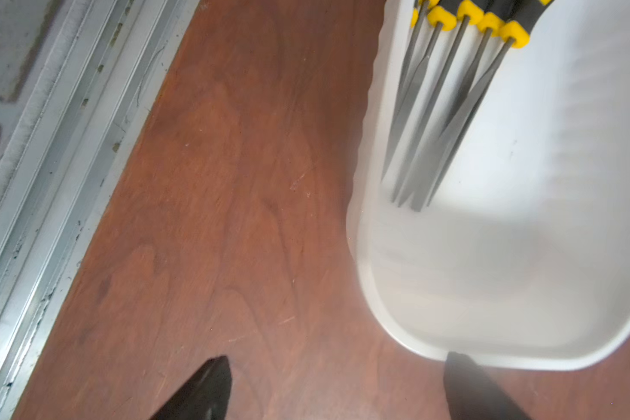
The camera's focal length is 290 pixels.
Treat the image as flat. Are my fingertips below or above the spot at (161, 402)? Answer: Above.
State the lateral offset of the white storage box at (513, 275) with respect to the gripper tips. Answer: Right by 12.5 cm.
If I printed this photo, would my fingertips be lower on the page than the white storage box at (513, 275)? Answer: Yes.
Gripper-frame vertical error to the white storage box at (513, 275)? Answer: Down by 5.5 cm.
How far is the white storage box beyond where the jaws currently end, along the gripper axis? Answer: 10.1 cm.
